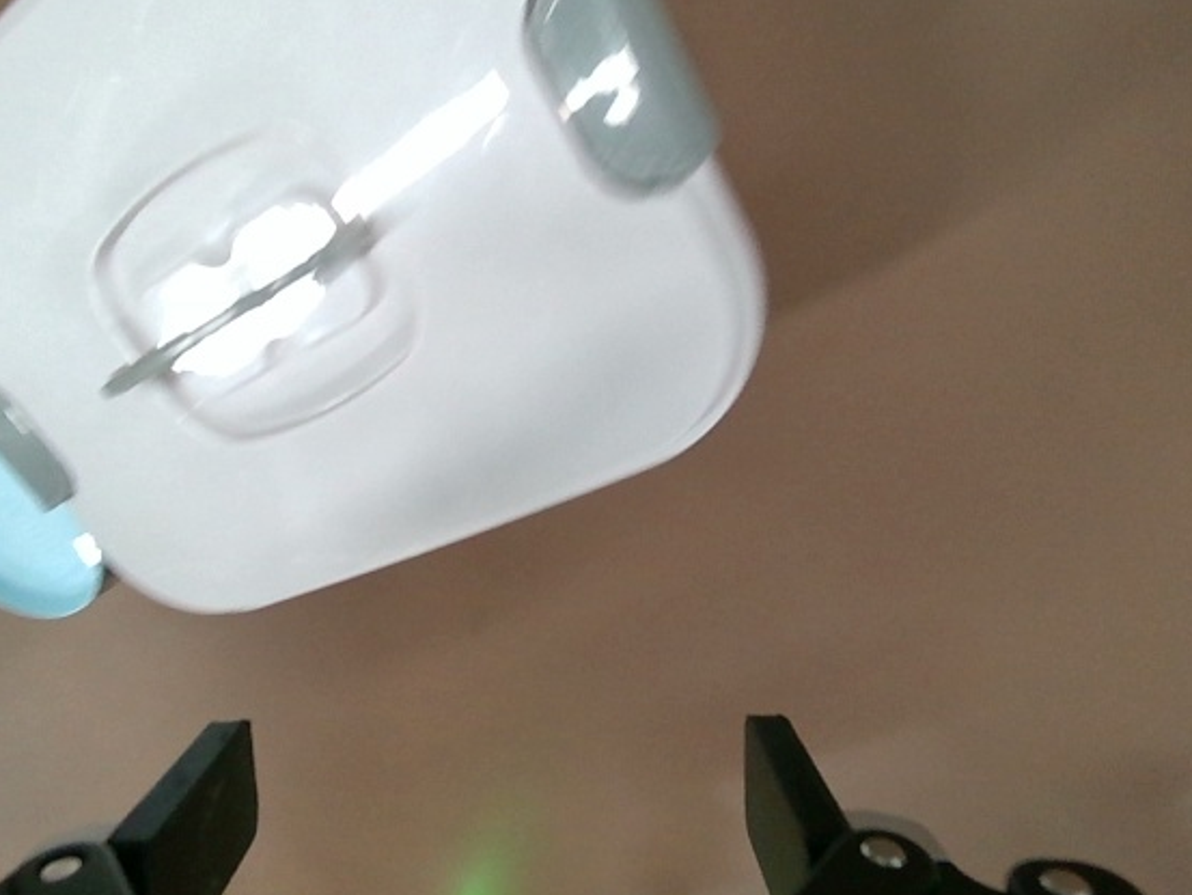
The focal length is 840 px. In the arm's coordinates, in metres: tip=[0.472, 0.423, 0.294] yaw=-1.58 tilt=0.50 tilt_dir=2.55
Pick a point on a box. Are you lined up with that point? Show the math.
Box: pixel (507, 406)
Going straight down, the gripper lands at: (639, 399)
Gap right in the image ≈ -0.047 m
Gap up in the image ≈ -0.009 m
Image right, in the arm's axes = (cos(yaw), sin(yaw)) = (cos(-1.58), sin(-1.58)) = (-0.009, -1.000)
Image up, in the arm's axes = (-sin(yaw), cos(yaw)) = (1.000, -0.009)
Move = gap right × image right + gap up × image up = -0.047 × (-0.009, -1.000) + (-0.009) × (1.000, -0.009) = (-0.009, 0.047) m
Target = tip + move = (0.472, 0.423) + (-0.009, 0.047) = (0.463, 0.470) m
Distance to move = √((-0.009)² + 0.047²) = 0.048 m
Lined up (within 0.02 m)? 0.048 ≥ 0.02, so no
